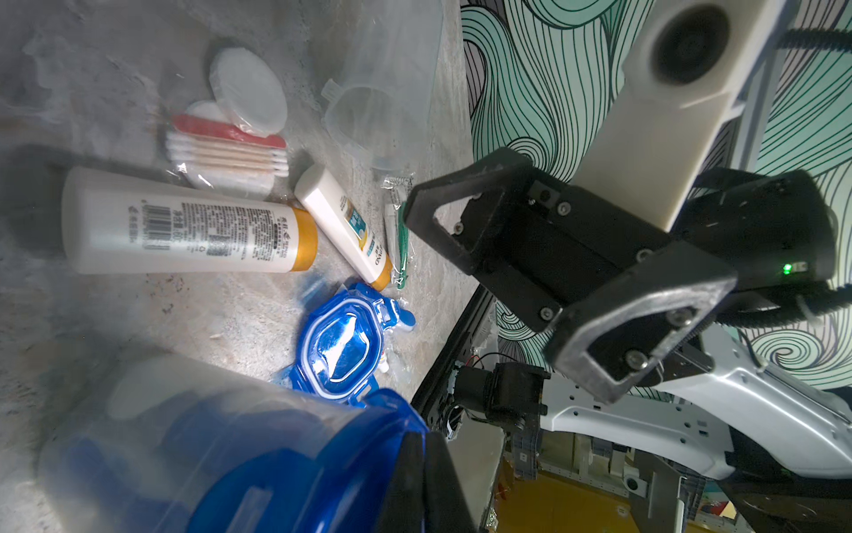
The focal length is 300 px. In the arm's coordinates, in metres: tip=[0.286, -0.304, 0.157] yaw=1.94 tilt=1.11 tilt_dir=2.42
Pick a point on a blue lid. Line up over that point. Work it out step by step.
Blue lid: pixel (341, 343)
Going straight down, the gripper lands at: (190, 363)
Error right in the image ~ 0.115 m
Error up in the image ~ -0.016 m (measured parallel to the ground, though from here the point appears above the landing spot)
Image right, in the arm's axes = (cos(yaw), sin(yaw)) = (cos(1.94), sin(1.94)) = (-0.361, 0.933)
Image up, in the arm's axes = (-sin(yaw), cos(yaw)) = (-0.933, -0.361)
Move = error right * image right + error up * image up = 0.115 * (-0.361, 0.933) + (-0.016) * (-0.933, -0.361) = (-0.027, 0.113) m
Target = tip + move = (0.286, -0.304) + (-0.027, 0.113) = (0.259, -0.191) m
Distance to move = sqrt((-0.027)**2 + 0.113**2) = 0.116 m
Lined up already (within 0.02 m)? 0.116 >= 0.02, so no
